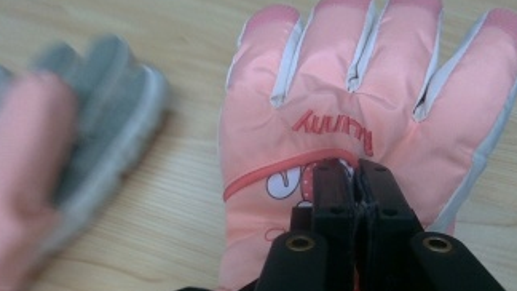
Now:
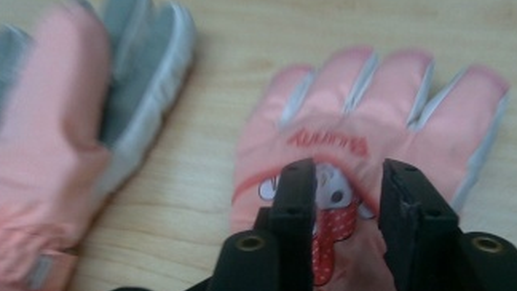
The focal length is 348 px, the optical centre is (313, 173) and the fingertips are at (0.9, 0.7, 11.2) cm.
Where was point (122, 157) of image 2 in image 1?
[72, 218]
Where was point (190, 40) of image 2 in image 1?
[161, 105]
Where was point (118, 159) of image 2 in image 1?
[68, 219]
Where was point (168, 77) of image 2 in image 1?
[131, 142]
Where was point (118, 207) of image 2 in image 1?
[64, 261]
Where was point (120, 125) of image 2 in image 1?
[75, 187]
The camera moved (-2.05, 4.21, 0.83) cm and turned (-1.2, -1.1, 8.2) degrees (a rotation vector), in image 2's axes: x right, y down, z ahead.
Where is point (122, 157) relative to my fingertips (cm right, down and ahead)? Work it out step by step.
Match in image 1: (72, 218)
Lens distortion: small
With the camera's turn undone = (72, 218) rotated by (1.2, 1.1, -8.2) degrees = (91, 243)
Disparity in y = 243 - 157 = 86 px
Pixels from centre = 243 - 173 = 70 px
Depth = (focal length * move down - pixels from centre * move ahead) / disparity = (348 * 4.21 - 70 * 0.83) / 86 = (1465.08 - 58.1) / 86 = 1406.98 / 86 = 16.4 cm
Right of the camera = (x - centre x) * depth / focal length = (122 - 313) * 16.4 / 348 = -9.0 cm
Down from the camera = (y - centre y) * depth / focal length = (157 - 173) * 16.4 / 348 = -0.8 cm
From the fingertips = (right, down, depth) - fingertips = (-9.0, -0.8, 16.4) - (0.9, 0.7, 11.2) = (-9.9, -1.5, 5.2) cm
Between the fingers? no
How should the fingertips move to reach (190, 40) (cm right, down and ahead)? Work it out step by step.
Match in image 1: (161, 105)
Lens distortion: small
With the camera's turn undone = (161, 105) rotated by (1.2, 1.1, -8.2) degrees = (160, 120)
Disparity in y = 120 - 40 = 80 px
Pixels from centre = 120 - 173 = -53 px
Depth = (focal length * move down - pixels from centre * move ahead) / disparity = (348 * 4.21 - (-53) * 0.83) / 80 = (1465.08 - (-43.99)) / 80 = 1509.07 / 80 = 18.9 cm
Right of the camera = (x - centre x) * depth / focal length = (190 - 313) * 18.9 / 348 = -6.7 cm
Down from the camera = (y - centre y) * depth / focal length = (40 - 173) * 18.9 / 348 = -7.2 cm
From the fingertips = (right, down, depth) - fingertips = (-6.7, -7.2, 18.9) - (0.9, 0.7, 11.2) = (-7.6, -7.9, 7.7) cm
Between the fingers? no
